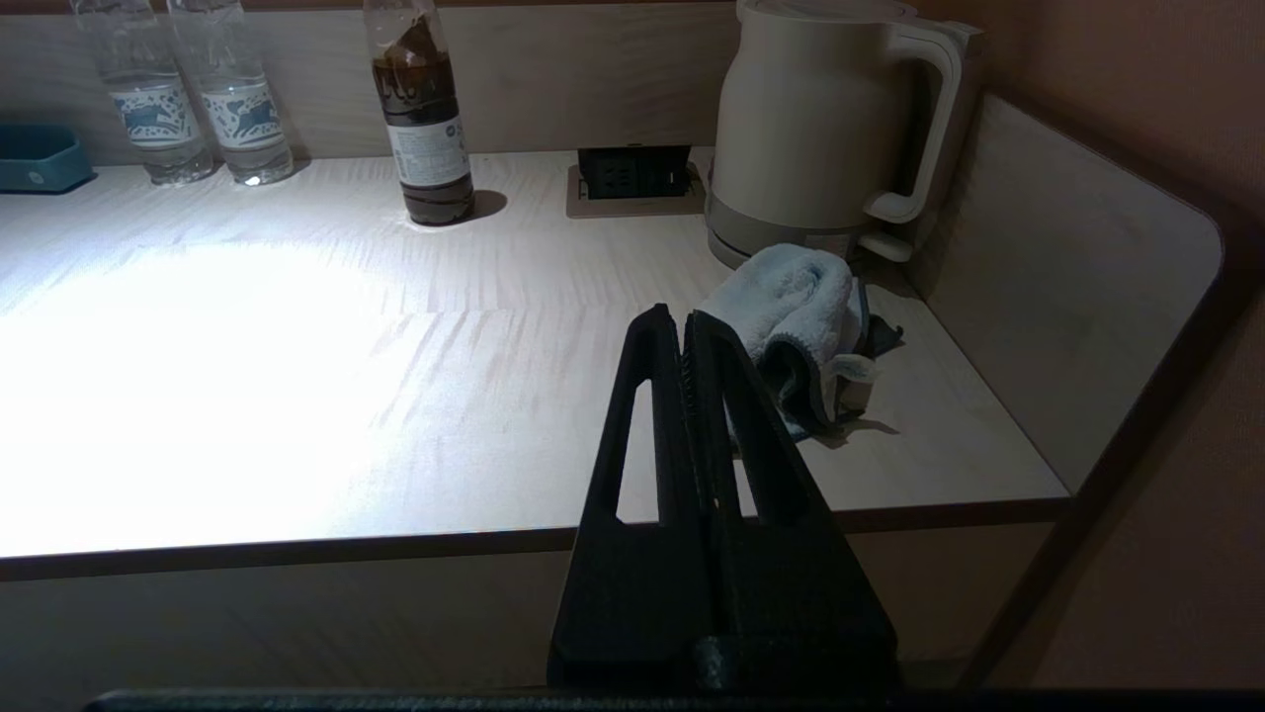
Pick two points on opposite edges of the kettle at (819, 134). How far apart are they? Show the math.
True span ≈ 17.0 cm
Endpoints: (718, 120), (956, 153)
Span in pixels = √((956 − 718)² + (153 − 120)²) = 240 px
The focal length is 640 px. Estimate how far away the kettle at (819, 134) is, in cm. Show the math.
Distance = focal length × true span / span in pixels = 640 × 17.0 / 240 = 45.3 cm
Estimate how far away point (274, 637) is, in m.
0.356
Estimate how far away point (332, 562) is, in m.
0.320
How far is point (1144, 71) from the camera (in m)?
0.296
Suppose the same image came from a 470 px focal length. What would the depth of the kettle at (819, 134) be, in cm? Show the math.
Distance = focal length × true span / span in pixels = 470 × 17.0 / 240 = 33.3 cm
